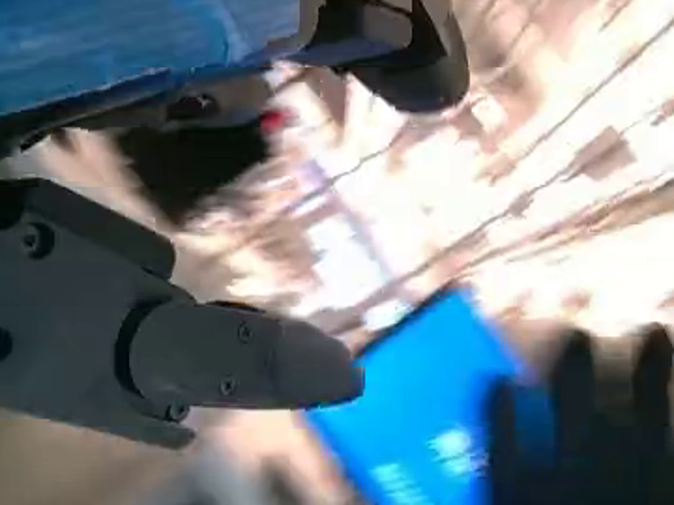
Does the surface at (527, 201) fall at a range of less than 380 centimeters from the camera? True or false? false
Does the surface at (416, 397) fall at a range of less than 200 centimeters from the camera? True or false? true
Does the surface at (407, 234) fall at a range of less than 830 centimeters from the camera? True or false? true
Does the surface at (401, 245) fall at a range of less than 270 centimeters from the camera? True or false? false
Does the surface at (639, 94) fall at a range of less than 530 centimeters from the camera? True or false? true
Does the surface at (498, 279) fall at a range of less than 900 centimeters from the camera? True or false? true
